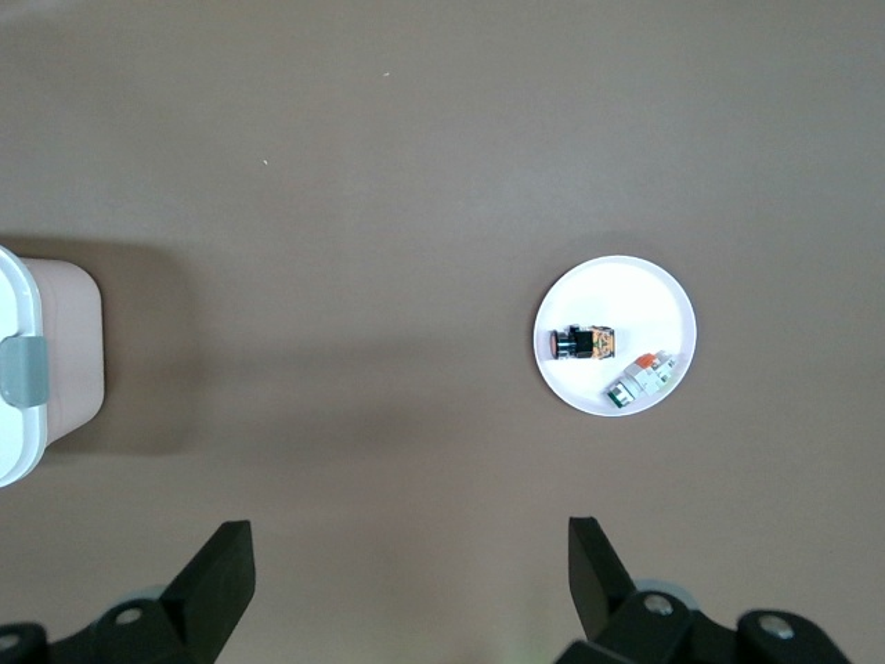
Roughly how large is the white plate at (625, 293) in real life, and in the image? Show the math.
Actual span ~ 18.6 cm
Opposite edges: (534, 336), (696, 336)
Apparent span = 696 - 534 = 162 px
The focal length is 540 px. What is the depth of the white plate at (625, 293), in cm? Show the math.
Distance from the camera = focal length * actual span / apparent span = 540 * 18.6 / 162 = 62.0 cm
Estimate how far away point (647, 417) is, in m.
0.640
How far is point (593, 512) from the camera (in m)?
0.658
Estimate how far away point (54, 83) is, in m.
0.595
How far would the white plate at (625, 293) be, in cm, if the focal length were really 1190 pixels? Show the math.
Distance from the camera = focal length * actual span / apparent span = 1190 * 18.6 / 162 = 136.6 cm
